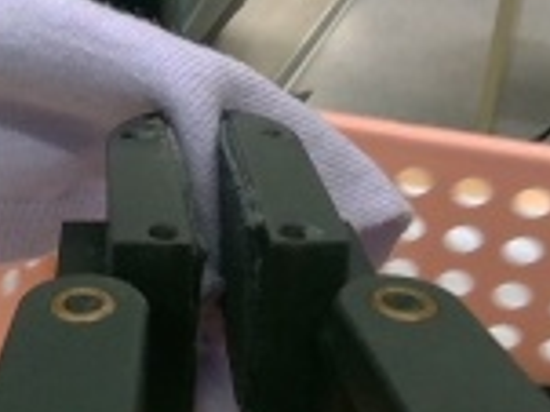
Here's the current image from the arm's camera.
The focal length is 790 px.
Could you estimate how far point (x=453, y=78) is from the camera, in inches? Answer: The depth is 70.9 inches.
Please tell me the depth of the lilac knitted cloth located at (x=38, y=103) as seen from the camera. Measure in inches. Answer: Around 3.8 inches.
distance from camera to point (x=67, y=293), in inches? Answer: About 2.7 inches.
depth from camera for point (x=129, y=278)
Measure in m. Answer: Depth: 0.076 metres.
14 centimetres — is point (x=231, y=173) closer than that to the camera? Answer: Yes.
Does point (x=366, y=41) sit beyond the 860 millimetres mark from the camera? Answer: Yes.
